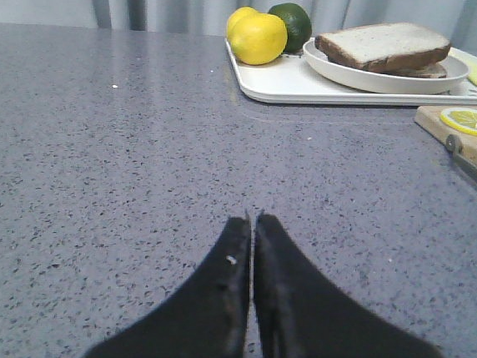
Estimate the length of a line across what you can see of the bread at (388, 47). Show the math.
True size ≈ 14.1 cm
Edges: (325, 54), (449, 41)
Size in pixels = sqrt((449 - 325)^2 + (54 - 41)^2) = 125 px
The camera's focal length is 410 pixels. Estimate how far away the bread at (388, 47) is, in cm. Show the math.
Depth = focal length * true size / size in pixels = 410 * 14.1 / 125 = 46.2 cm
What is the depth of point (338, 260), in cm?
21.9
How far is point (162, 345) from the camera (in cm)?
5.9
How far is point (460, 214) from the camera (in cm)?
26.6
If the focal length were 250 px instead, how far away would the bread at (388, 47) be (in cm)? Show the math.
Depth = focal length * true size / size in pixels = 250 * 14.1 / 125 = 28.2 cm
